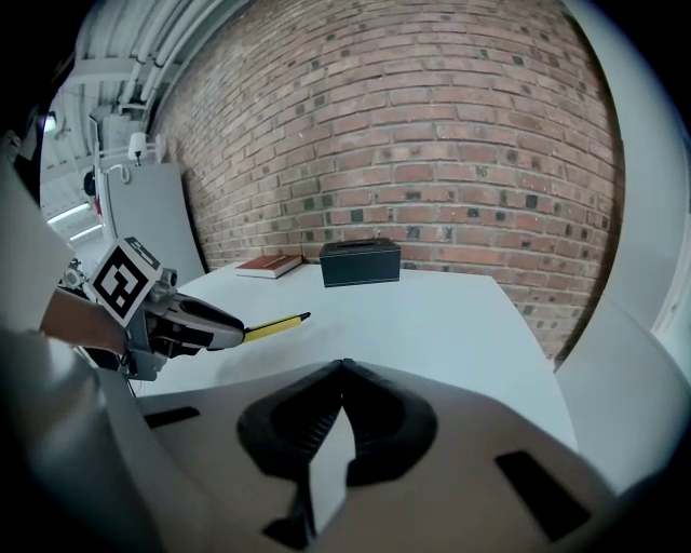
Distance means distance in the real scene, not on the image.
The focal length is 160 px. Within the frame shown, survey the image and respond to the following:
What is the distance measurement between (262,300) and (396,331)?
337mm

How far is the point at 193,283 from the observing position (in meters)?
0.607

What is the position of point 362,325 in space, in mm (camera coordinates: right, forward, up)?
(30, 281, -85)

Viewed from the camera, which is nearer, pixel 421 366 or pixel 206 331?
pixel 206 331

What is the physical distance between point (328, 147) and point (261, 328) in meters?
0.536

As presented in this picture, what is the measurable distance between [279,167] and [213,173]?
515 mm

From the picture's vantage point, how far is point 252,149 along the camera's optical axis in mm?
522

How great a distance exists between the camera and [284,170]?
0.518 metres

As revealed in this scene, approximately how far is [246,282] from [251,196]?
39.4cm

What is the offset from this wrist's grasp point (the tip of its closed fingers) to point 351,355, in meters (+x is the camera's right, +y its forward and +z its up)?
(0.016, 0.117, -0.061)

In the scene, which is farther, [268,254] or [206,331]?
[268,254]

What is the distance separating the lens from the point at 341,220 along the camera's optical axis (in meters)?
0.525

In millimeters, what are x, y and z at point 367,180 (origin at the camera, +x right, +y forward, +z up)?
(67, 441, 287)

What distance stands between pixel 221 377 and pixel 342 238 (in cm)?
49.5

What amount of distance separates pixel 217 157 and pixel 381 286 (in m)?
1.016

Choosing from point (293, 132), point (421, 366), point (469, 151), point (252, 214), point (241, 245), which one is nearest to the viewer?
point (421, 366)

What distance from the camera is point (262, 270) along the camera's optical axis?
1.756 ft

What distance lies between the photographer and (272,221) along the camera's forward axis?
63.4cm

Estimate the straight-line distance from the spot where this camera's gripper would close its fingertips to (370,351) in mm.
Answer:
139

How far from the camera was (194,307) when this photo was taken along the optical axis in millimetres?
183

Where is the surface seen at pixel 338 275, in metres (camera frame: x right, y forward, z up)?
(-0.017, 0.411, 0.004)

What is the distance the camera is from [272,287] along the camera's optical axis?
46.9 centimetres

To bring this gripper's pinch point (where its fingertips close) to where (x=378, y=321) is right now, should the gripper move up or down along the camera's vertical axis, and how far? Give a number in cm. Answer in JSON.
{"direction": "down", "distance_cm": 2.6}

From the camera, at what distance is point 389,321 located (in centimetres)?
28.3

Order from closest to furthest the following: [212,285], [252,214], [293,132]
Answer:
1. [293,132]
2. [212,285]
3. [252,214]

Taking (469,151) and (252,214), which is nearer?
(469,151)

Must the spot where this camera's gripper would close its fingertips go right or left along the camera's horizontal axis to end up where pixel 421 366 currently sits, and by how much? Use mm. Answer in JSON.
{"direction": "right", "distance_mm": 108}
